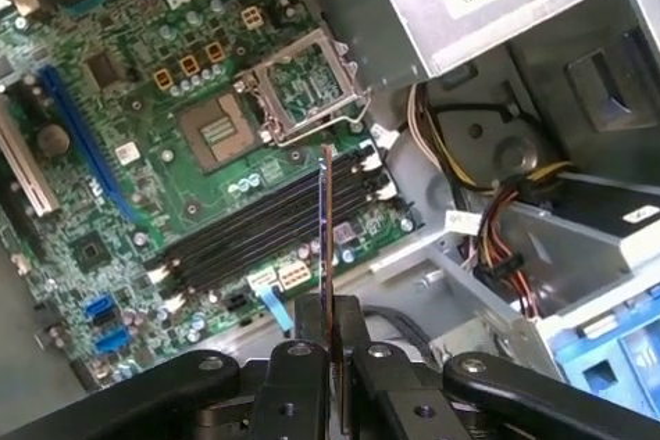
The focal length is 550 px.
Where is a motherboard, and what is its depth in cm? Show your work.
Position in the image: (135, 132)
Edge pixels: (2, 243), (354, 66)
Span in pixels = sqrt((354 - 2)^2 + (243 - 66)^2) = 394 px
Physical span: about 25.0 cm
Depth = focal length * physical span / span in pixels = 550 * 25.0 / 394 = 34.9 cm
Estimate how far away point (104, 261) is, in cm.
35.5
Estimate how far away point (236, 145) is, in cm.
34.9
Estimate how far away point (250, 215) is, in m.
0.35
